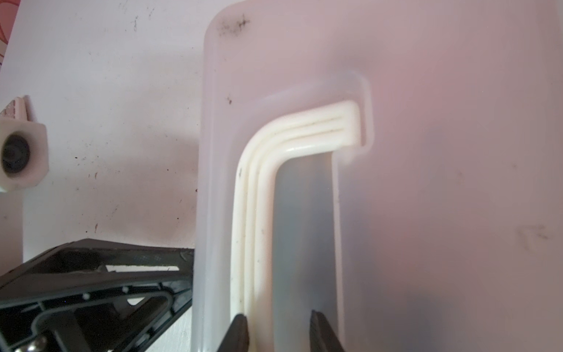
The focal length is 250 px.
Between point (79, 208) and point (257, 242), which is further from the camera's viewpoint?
point (79, 208)

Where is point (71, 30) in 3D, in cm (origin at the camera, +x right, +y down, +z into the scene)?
(-33.0, -21.3, 38.7)

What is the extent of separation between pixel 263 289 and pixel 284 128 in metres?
0.064

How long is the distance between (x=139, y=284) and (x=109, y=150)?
26.3cm

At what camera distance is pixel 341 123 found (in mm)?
100

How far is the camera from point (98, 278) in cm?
11.2

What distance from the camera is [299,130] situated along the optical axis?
10.4 centimetres

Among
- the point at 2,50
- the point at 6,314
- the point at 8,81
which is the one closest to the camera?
the point at 6,314

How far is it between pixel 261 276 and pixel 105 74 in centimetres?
37.8

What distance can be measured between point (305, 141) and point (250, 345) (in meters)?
0.077

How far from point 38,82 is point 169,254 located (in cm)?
44.4

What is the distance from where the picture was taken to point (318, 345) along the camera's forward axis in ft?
0.243

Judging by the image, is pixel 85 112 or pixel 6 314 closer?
pixel 6 314

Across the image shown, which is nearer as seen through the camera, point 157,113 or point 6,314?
point 6,314

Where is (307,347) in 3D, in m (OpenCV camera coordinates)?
(0.013, 0.080, 0.118)

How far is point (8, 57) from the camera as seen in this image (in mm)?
434

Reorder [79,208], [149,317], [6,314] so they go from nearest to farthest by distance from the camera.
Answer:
[6,314], [149,317], [79,208]

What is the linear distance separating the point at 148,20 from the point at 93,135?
16.3 centimetres

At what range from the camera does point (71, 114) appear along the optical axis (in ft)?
1.150

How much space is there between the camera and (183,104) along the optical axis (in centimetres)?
29.0

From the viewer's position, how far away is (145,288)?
119 mm

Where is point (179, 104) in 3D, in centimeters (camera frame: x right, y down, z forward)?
(-12.1, -7.8, 29.1)

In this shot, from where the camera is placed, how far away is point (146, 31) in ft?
1.090
